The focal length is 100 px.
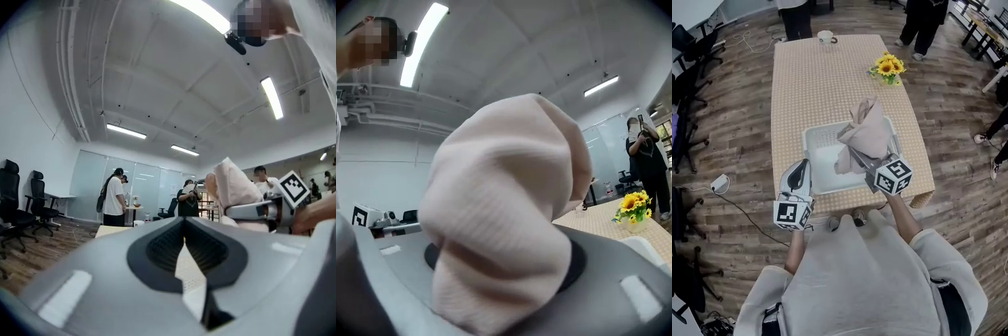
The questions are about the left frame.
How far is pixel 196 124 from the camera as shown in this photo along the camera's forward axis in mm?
3426

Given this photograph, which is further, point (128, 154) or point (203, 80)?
point (128, 154)

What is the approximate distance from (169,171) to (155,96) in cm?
295.8

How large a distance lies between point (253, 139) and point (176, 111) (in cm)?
310.2

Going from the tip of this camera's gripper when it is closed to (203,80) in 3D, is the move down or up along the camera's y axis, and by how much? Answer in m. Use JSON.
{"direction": "up", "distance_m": 2.216}

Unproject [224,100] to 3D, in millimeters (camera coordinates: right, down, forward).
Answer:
(1588, -1991, 2235)

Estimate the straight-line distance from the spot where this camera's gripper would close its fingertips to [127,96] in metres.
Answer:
3.439

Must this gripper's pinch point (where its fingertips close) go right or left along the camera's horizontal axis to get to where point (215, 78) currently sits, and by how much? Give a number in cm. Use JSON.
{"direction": "right", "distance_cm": 104.6}

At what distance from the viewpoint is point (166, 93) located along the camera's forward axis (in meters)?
2.352

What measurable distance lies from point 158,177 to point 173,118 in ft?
7.833

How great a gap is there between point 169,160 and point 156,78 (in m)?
3.232

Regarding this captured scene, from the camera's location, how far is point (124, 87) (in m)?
2.194

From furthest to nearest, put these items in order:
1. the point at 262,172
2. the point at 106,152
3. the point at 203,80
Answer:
the point at 106,152 → the point at 203,80 → the point at 262,172

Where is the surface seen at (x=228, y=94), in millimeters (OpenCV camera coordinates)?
(1615, -2048, 2041)

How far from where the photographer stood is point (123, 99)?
2547 mm

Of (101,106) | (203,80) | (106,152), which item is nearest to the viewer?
(203,80)

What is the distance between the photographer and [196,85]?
2.006m

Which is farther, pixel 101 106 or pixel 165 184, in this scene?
pixel 165 184

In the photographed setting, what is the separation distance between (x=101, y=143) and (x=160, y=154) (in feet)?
8.001

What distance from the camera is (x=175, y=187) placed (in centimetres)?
434.2

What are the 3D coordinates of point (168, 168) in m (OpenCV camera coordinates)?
(0.013, 0.015, 4.426)

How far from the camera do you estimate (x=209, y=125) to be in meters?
3.349

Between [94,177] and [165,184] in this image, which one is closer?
[94,177]

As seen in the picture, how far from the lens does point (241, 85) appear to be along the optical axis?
166.0cm

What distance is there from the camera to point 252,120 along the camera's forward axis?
102.92 inches

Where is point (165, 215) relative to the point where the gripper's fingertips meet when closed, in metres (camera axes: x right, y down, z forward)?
(-0.153, 1.641, 3.232)

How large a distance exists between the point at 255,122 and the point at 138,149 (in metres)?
4.747
